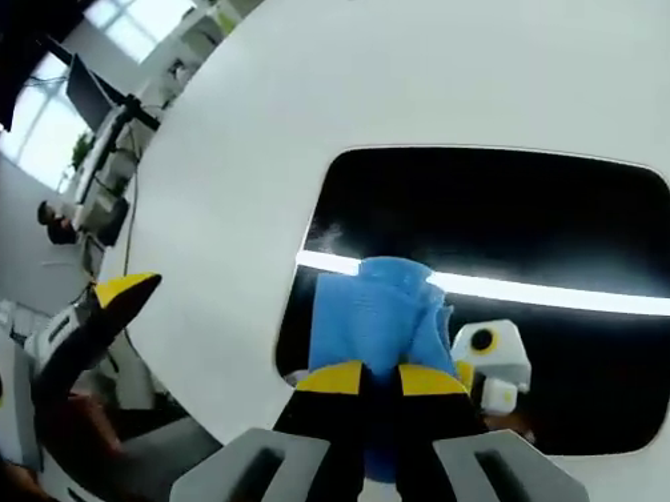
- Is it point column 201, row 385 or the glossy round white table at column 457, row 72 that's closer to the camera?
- The closer one is the glossy round white table at column 457, row 72.
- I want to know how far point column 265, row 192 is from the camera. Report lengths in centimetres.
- I'd estimate 22.6 centimetres.
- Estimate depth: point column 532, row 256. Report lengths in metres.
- 0.112 metres from the camera.
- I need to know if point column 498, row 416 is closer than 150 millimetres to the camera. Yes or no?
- yes
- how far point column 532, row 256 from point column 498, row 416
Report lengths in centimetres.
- My estimate is 7.9 centimetres.
